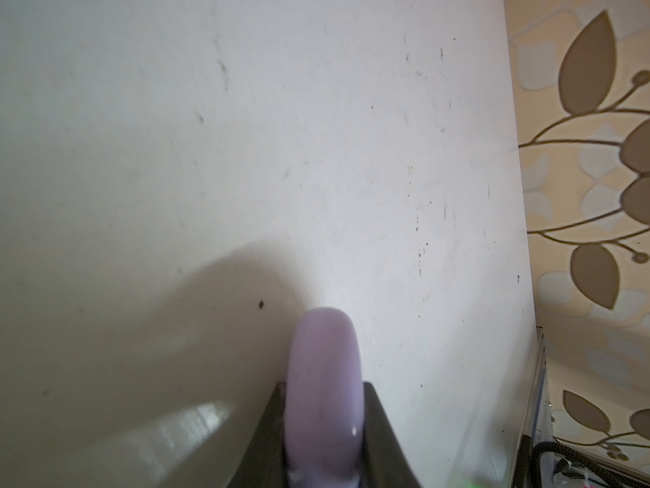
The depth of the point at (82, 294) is 2.4 in.
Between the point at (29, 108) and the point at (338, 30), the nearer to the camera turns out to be the point at (29, 108).
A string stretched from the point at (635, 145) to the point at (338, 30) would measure 19.0 in.
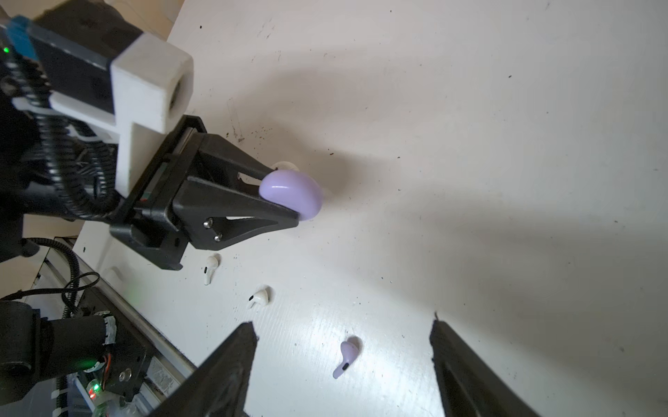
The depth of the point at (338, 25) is 12.3 in.
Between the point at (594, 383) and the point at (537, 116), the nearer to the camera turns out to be the point at (594, 383).
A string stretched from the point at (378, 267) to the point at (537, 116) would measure 7.1 in.
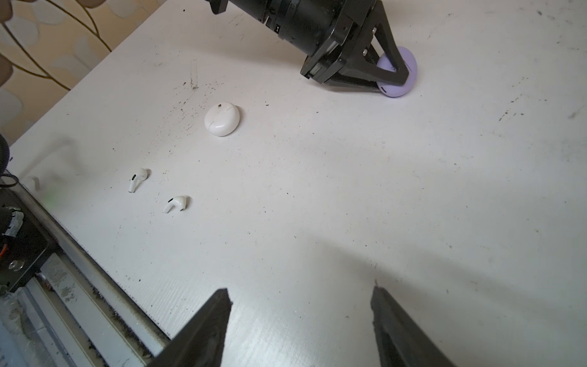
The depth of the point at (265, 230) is 8.8 in.
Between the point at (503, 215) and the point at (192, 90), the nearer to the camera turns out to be the point at (503, 215).
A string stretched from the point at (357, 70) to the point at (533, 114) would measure 7.1 in.
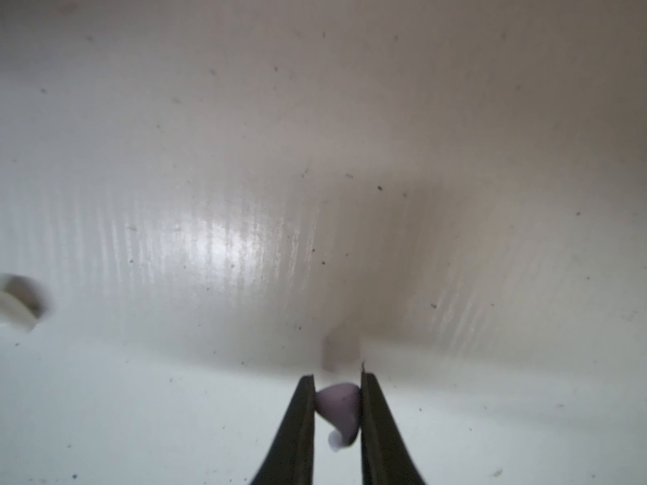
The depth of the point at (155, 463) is 5.0 in.
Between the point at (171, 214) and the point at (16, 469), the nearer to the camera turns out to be the point at (171, 214).
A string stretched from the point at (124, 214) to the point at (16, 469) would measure 5.1 in.
